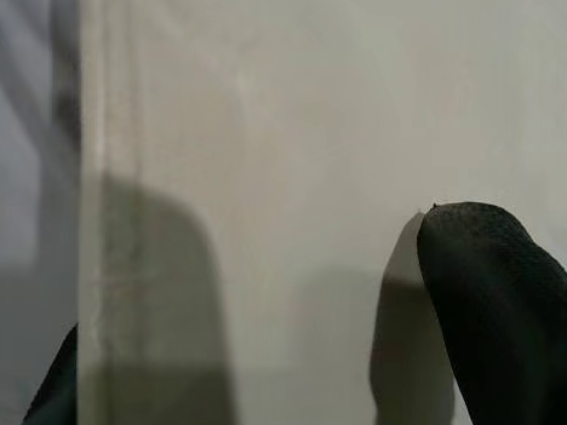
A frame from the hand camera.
How much further from the camera does the surface at (412, 235) appear to be than the surface at (199, 135)? [inches]
0.9 inches
The surface at (26, 204) or the surface at (131, 109): which one is farther away from the camera?
the surface at (26, 204)
Looking at this photo, what's the depth of the surface at (143, 327)? [inches]
2.7 inches
Can you tell how far the surface at (124, 328) is from the camera? [inches]
2.6 inches
What is the depth value of the surface at (274, 168)? [inches]
3.4 inches
Estimate, in the real 3D scene, the distance from the surface at (131, 109) to the surface at (274, 168). [inches]
1.1 inches
